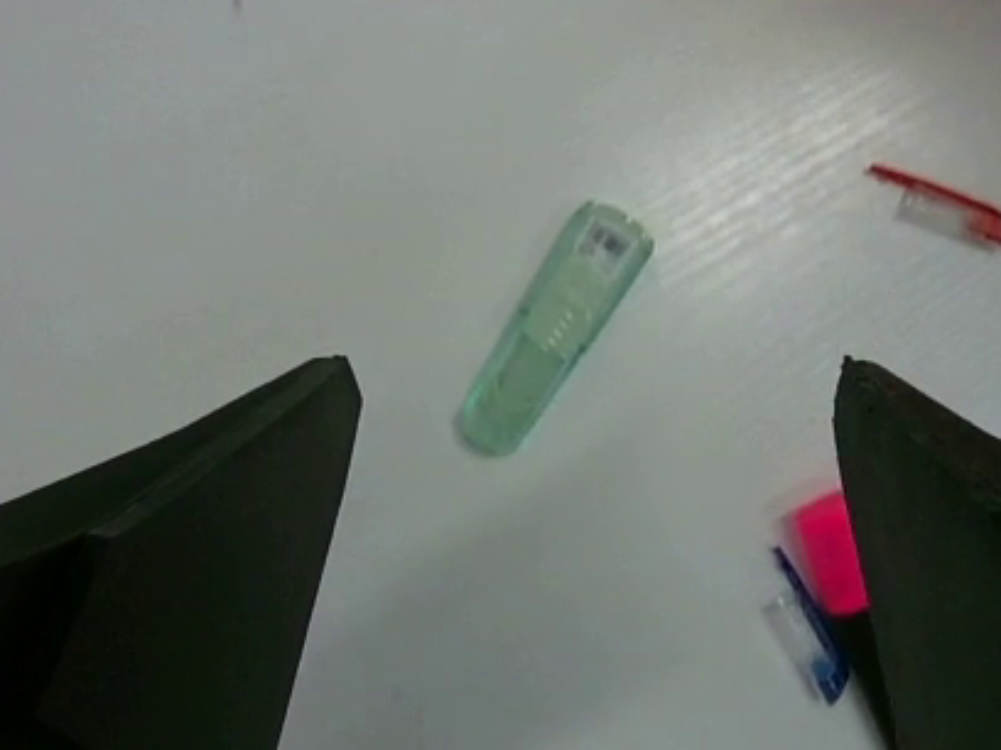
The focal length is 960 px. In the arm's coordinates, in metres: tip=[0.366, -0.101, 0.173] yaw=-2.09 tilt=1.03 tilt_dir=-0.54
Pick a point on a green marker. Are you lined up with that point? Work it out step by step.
Green marker: at (548, 329)
Spot straight below the gripper: (589, 396)
Gap right in the picture ≈ -0.012 m
Gap up in the picture ≈ 0.021 m
Picture right, in the arm's axes = (cos(yaw), sin(yaw)) = (cos(-2.09), sin(-2.09)) = (-0.496, -0.868)
Picture up, in the arm's axes = (-sin(yaw), cos(yaw)) = (0.868, -0.496)
Move = gap right * picture right + gap up * picture up = -0.012 * (-0.496, -0.868) + 0.021 * (0.868, -0.496) = (0.024, 0.000) m
New position = tip + move = (0.366, -0.101) + (0.024, 0.000) = (0.390, -0.101) m
Length of the move = sqrt(0.024^2 + 0.000^2) = 0.024 m
Lined up (within 0.02 m)? 0.024 >= 0.02, so no
